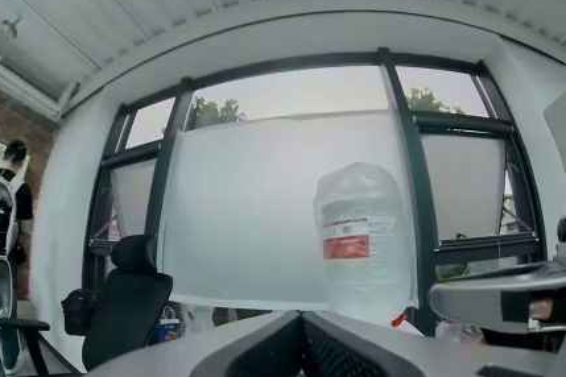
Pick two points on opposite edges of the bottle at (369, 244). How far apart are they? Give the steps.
True span ≈ 23.2 cm
Opposite edges: (322, 251), (406, 239)
Apparent span = √((406 − 322)² + (251 − 239)²) = 85 px
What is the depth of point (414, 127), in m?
1.05
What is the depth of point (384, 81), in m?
1.24
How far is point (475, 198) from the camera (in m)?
1.05
